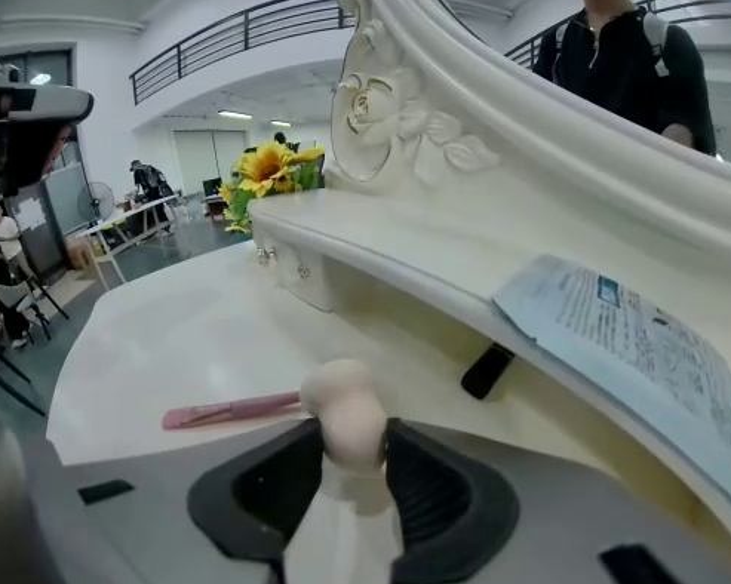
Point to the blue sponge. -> Not in frame
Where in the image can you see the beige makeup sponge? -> (346,405)
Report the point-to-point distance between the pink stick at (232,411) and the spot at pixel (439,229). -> 19.1 cm
